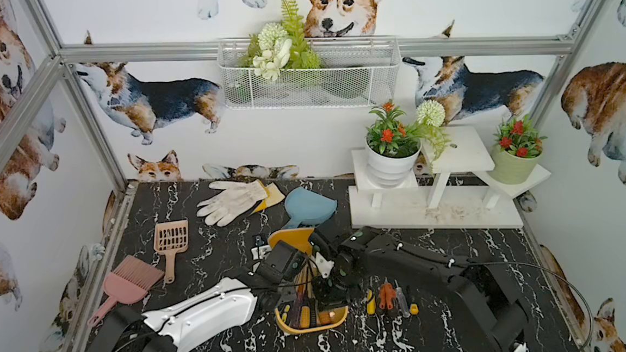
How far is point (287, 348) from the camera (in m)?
0.908
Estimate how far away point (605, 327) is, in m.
0.903
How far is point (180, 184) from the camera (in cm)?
124.9
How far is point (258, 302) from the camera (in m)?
0.629
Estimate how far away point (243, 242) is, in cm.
110.2
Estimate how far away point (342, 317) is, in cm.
89.7
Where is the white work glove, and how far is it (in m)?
(220, 209), 1.139 m
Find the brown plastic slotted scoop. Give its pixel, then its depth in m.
(170, 238), 1.105 m
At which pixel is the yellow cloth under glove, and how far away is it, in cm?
(273, 195), 119.3 cm
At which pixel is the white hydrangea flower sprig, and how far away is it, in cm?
(428, 130), 91.7 cm
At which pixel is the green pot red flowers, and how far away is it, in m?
(518, 149), 0.935 m
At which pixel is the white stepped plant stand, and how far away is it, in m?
(457, 187), 1.225 m
